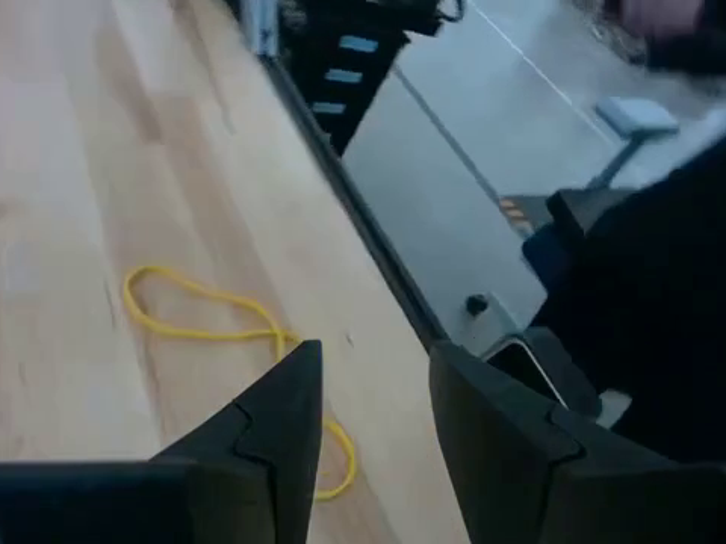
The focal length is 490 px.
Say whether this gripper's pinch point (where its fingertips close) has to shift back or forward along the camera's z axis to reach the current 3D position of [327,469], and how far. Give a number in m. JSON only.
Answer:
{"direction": "forward", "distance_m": 0.086}

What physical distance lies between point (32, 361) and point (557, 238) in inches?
40.42

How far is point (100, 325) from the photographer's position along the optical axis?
7.43 inches

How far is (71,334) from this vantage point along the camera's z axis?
0.181 m

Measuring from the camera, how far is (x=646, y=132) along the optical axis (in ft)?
3.364

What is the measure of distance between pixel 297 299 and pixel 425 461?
9.6 centimetres

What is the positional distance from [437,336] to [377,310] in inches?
1.48

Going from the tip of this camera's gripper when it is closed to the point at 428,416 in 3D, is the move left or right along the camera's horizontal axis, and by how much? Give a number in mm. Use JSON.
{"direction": "right", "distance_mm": 28}

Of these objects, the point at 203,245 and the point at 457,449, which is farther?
the point at 203,245

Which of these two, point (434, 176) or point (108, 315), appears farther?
point (434, 176)

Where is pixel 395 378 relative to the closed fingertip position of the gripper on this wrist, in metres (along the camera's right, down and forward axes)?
(0.012, 0.032, 0.131)

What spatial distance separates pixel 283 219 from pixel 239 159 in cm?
5.0

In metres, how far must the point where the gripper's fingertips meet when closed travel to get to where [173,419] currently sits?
0.108

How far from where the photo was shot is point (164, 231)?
232 millimetres

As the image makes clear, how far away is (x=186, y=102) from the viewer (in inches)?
11.88

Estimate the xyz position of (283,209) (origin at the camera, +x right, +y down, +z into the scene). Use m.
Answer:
(-0.046, -0.036, 0.281)

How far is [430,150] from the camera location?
2.259m

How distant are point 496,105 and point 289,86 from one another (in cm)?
287.2

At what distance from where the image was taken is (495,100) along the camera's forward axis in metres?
3.011

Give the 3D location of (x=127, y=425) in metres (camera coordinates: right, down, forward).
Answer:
(-0.085, 0.055, 0.171)

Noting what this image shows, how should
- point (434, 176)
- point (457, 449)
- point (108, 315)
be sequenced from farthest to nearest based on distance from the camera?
point (434, 176) → point (108, 315) → point (457, 449)

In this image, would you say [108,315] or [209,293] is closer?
[108,315]

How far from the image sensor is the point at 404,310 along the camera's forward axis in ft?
0.899

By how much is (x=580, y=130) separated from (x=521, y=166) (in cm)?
105.9

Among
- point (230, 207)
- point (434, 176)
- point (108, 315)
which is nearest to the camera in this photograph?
point (108, 315)

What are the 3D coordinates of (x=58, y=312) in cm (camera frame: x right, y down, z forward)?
(-12.0, 1.6, 18.4)

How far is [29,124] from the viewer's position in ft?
0.769
